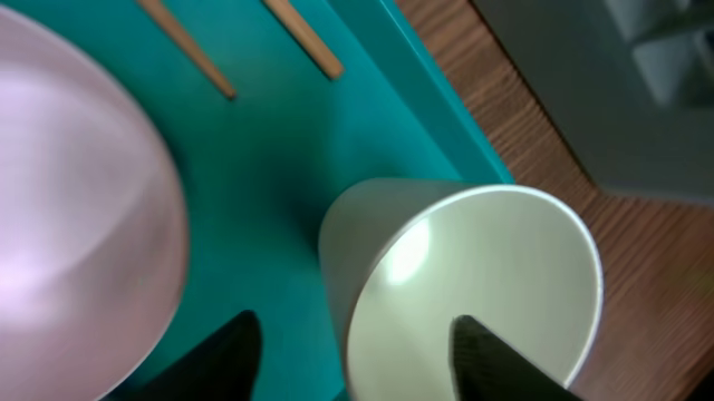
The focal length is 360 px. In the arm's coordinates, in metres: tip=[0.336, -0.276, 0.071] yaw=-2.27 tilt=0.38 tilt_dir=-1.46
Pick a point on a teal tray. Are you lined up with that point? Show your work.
Teal tray: pixel (279, 201)
Spot straight below the gripper: (354, 330)
Error right in the picture ≈ -0.014 m
Error up in the picture ≈ 0.021 m
Picture right, in the arm's axes = (cos(yaw), sin(yaw)) = (cos(-2.27), sin(-2.27)) = (-0.644, -0.765)
Picture up, in the arm's axes = (-sin(yaw), cos(yaw)) = (0.765, -0.644)
Move = error right × picture right + error up × picture up = -0.014 × (-0.644, -0.765) + 0.021 × (0.765, -0.644) = (0.025, -0.003) m
Target = tip + move = (0.336, -0.276) + (0.025, -0.003) = (0.361, -0.279) m
Distance to move = √(0.025² + (-0.003)²) = 0.025 m
Lined up (within 0.02 m)? 0.025 ≥ 0.02, so no
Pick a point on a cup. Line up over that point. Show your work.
Cup: pixel (447, 277)
Spot straight below the gripper: (354, 330)
Error right in the picture ≈ 0.053 m
Error up in the picture ≈ -0.009 m (measured parallel to the ground, though from here the point appears above the landing spot)
Picture right, in the arm's axes = (cos(yaw), sin(yaw)) = (cos(-2.27), sin(-2.27)) = (-0.644, -0.765)
Picture up, in the arm's axes = (-sin(yaw), cos(yaw)) = (0.765, -0.644)
Move = error right × picture right + error up × picture up = 0.053 × (-0.644, -0.765) + (-0.009) × (0.765, -0.644) = (-0.041, -0.035) m
Target = tip + move = (0.336, -0.276) + (-0.041, -0.035) = (0.295, -0.311) m
Distance to move = √((-0.041)² + (-0.035)²) = 0.054 m
Lined up already (within 0.02 m)? 0.054 ≥ 0.02, so no
